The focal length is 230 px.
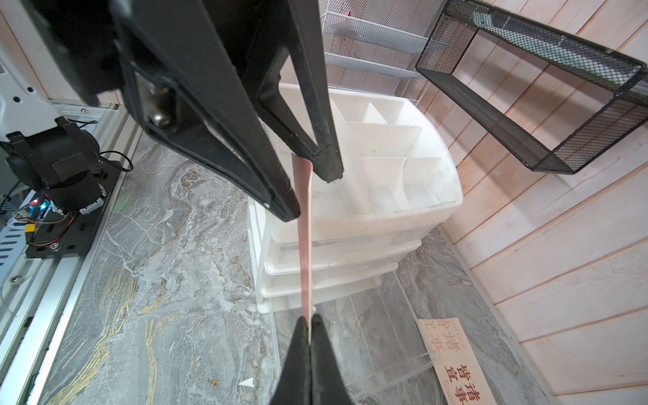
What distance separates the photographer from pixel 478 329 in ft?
1.40

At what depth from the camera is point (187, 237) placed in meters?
0.41

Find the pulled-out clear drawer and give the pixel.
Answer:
[379,336]

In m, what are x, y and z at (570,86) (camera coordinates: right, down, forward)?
(0.454, -0.183, 0.395)

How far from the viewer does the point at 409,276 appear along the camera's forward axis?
0.47 meters

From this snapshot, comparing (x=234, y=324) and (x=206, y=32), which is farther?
(x=234, y=324)

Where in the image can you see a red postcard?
[305, 245]

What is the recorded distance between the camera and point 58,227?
1.163 feet

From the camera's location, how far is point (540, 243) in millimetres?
438

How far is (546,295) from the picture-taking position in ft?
1.40

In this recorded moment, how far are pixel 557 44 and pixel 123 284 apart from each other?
690 mm

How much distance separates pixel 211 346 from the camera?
0.32 metres

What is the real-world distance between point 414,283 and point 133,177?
61.0 cm

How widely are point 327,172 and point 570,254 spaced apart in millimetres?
536

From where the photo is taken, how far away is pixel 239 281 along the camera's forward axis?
0.38 m

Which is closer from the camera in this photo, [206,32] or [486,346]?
[206,32]

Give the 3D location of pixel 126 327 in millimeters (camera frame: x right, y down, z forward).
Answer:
(-252, 162, 309)

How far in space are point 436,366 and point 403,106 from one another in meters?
0.39

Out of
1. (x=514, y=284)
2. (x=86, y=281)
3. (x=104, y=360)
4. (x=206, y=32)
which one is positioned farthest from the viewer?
(x=514, y=284)
